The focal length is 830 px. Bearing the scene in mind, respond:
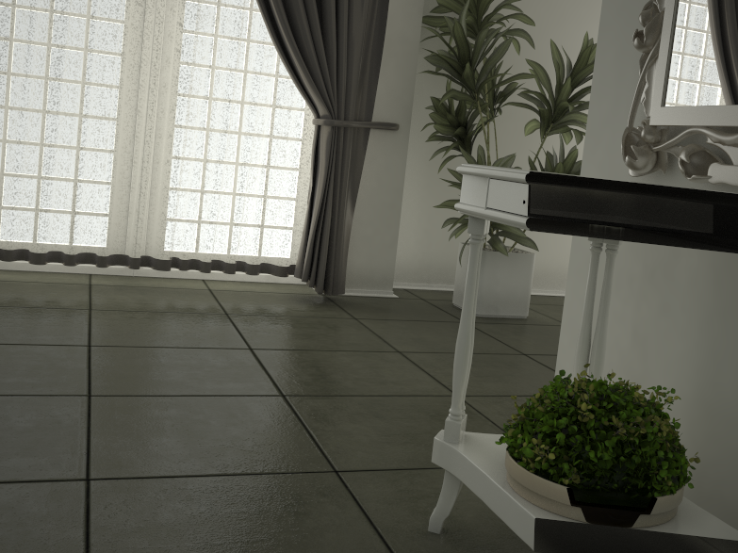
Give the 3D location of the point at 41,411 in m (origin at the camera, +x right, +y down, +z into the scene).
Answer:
(-0.90, 0.37, 2.35)

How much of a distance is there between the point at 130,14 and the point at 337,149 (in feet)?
3.92

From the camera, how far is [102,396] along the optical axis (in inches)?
99.5

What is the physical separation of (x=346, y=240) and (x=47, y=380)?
2.06 meters

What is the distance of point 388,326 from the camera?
12.9ft

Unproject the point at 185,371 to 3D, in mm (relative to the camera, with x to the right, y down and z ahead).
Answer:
(-621, 320, 2865)

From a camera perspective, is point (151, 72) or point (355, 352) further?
point (151, 72)

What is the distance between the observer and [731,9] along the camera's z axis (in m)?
1.64

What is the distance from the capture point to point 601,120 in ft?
7.13

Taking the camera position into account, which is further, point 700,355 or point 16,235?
point 16,235

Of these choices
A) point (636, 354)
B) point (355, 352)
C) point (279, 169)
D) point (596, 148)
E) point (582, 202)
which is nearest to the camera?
point (582, 202)

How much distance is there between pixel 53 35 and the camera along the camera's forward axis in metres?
3.88

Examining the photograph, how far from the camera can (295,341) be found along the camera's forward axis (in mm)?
3450

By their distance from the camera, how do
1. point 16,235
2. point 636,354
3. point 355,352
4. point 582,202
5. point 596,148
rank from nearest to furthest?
point 582,202, point 636,354, point 596,148, point 355,352, point 16,235

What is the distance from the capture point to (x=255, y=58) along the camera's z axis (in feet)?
13.7

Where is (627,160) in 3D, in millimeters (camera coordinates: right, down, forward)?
(608, -272, 1927)

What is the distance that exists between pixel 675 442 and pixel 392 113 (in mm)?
3283

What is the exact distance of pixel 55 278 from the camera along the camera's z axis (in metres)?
4.25

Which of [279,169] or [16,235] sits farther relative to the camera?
[279,169]

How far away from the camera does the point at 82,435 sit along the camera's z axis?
2203 millimetres

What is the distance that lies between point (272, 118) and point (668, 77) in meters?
2.73

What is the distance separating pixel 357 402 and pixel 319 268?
1.59 meters

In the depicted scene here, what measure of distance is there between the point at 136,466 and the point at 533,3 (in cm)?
400
